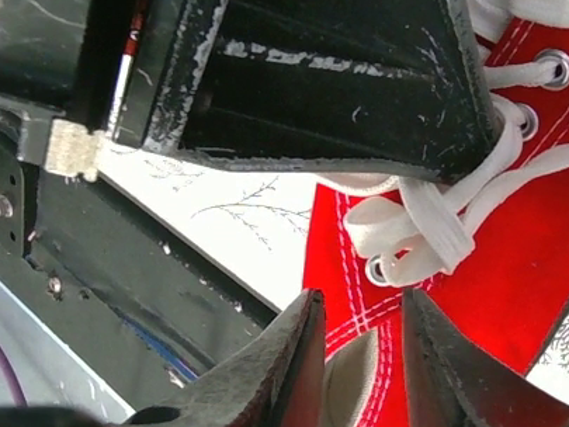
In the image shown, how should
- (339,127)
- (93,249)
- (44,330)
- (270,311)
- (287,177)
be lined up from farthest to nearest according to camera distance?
(44,330), (93,249), (270,311), (287,177), (339,127)

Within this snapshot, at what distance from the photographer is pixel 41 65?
3.23 inches

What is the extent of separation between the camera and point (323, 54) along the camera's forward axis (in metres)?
0.110

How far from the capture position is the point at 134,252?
324 mm

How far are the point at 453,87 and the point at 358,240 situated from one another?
0.156 ft

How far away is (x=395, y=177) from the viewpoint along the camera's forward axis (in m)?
0.143

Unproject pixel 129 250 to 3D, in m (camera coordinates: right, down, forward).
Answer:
(-0.078, 0.019, 0.326)

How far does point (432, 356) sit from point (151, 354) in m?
0.264

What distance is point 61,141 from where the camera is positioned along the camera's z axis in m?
0.085

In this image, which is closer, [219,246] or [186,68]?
[186,68]

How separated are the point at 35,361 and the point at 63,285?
0.097 metres

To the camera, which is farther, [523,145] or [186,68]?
[523,145]

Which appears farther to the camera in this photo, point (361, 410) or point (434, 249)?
point (361, 410)

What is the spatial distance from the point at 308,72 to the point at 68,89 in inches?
1.72

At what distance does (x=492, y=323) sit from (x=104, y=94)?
0.397 ft

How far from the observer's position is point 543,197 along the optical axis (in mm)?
144

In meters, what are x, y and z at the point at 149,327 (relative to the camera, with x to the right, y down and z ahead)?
(-0.071, 0.061, 0.336)

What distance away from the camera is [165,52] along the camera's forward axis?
0.308 ft

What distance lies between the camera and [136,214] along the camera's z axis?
0.319 m

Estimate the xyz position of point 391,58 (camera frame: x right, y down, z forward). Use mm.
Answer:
(20, -29, 114)

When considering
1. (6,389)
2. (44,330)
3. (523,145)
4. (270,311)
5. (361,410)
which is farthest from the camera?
(6,389)

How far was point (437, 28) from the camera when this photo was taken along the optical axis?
112mm

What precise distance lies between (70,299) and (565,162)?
314mm
